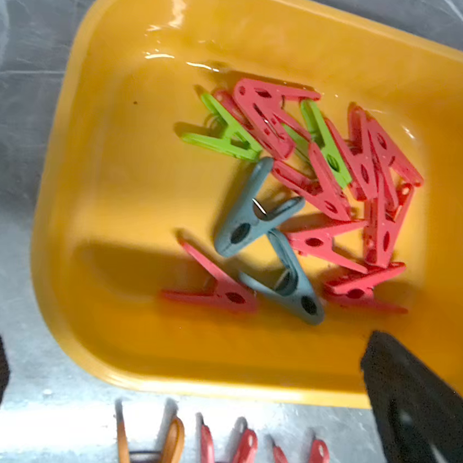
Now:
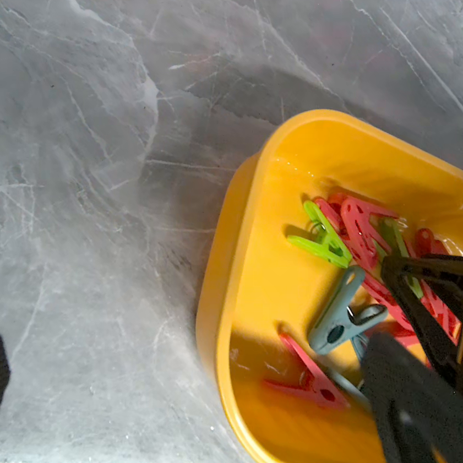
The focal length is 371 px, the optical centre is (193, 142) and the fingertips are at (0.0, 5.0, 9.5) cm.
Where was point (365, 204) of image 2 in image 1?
[276, 88]
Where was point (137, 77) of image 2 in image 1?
out of view
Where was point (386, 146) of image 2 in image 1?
[275, 5]
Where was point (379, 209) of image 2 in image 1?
[295, 91]
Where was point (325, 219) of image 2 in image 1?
[225, 111]
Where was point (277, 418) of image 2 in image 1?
[170, 329]
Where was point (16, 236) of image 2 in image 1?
out of view
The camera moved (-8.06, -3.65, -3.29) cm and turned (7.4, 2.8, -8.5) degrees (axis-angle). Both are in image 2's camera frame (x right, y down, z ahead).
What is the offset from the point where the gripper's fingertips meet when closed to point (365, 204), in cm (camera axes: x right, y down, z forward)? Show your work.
Match in image 1: (276, 88)
Lens distortion: small
Corrected for the turn = (276, 88) rotated by (-7.4, -2.8, 8.5) degrees = (260, 148)
Shift in x = 260 - 365 = -105 px
Pixels from centre = 260 - 193 = 67 px
Depth = (focal length * move right - pixels from centre * move ahead) / shift = (371 * (-8.06) - 67 * (-3.29)) / (-105) = (-2990.26 - (-220.43)) / (-105) = -2769.83 / (-105) = 26.4 cm
Right of the camera ≈ 12.3 cm
Down from the camera ≈ 4.2 cm
Offset = (right, down, depth) - fingertips = (12.3, 4.2, 26.4) - (0.0, 5.0, 9.5) = (12.3, -0.8, 16.9) cm
Between the fingers? no
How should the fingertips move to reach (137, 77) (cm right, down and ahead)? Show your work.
Match in image 1: out of view, so can't triangulate
Estimated depth ≈ 24.1 cm
Right of the camera ≈ -3.6 cm
Down from the camera ≈ -3.9 cm
Offset = (right, down, depth) - fingertips = (-3.6, -3.9, 24.1) - (0.0, 5.0, 9.5) = (-3.6, -8.9, 14.6) cm
Between the fingers? no
